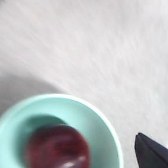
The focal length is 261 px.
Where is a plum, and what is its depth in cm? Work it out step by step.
Position in the image: (59, 157)
Edge pixels: (27, 163), (89, 153)
Apparent size = √((89 - 27)² + (163 - 153)²) = 63 px
Real size ≈ 5.6 cm
Distance = focal length · real size / apparent size = 261 · 5.6 / 63 = 23.2 cm
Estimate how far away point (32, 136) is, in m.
0.252
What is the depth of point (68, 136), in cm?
23.6
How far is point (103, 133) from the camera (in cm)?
25.1
